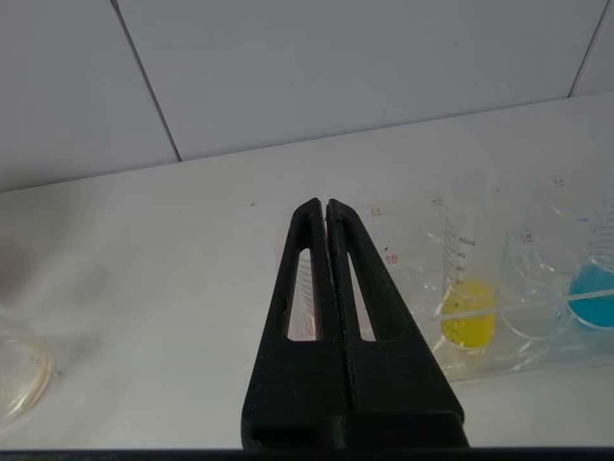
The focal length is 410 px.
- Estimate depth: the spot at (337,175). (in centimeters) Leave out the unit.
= 38.6
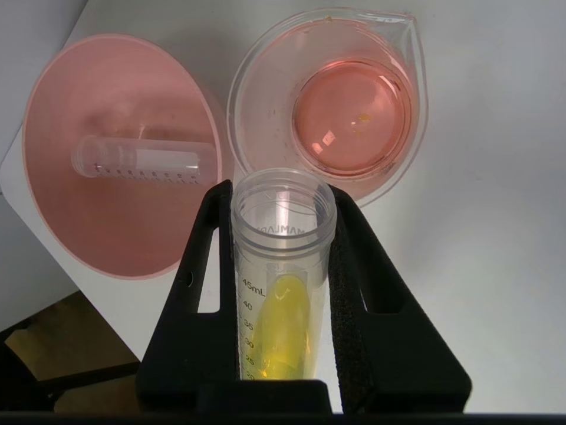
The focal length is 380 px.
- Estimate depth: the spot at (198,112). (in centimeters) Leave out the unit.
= 27.1
